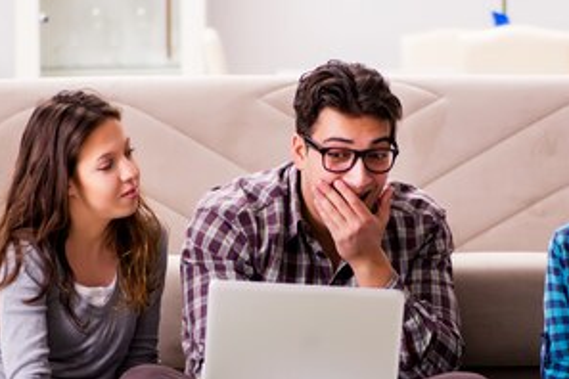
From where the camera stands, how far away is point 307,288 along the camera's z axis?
3797 mm

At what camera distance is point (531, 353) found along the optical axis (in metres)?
4.90

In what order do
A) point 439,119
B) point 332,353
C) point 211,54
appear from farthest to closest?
point 211,54 → point 439,119 → point 332,353

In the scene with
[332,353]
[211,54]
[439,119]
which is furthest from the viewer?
[211,54]

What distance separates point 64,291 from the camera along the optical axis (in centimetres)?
424

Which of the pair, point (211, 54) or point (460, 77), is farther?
point (211, 54)

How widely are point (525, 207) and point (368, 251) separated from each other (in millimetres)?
1682

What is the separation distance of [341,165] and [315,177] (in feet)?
0.20

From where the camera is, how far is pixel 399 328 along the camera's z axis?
3.82m

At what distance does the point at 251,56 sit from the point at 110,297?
24.2 ft

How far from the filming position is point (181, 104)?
18.9 feet

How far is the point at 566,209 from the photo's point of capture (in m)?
5.72

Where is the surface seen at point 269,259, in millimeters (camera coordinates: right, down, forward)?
(-23, 105, 4300)

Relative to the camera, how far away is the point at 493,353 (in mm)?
4898

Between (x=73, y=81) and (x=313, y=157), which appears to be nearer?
(x=313, y=157)

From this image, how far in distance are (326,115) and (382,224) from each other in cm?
20

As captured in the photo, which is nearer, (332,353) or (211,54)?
(332,353)

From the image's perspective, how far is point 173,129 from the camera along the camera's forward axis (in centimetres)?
574

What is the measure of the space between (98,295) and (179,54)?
6606mm

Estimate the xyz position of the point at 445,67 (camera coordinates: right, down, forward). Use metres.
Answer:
(0.52, -0.39, 9.20)

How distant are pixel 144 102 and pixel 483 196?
0.71 m

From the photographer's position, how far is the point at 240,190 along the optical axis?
172 inches

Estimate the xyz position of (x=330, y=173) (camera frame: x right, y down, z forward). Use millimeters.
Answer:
(65, -23, 4073)
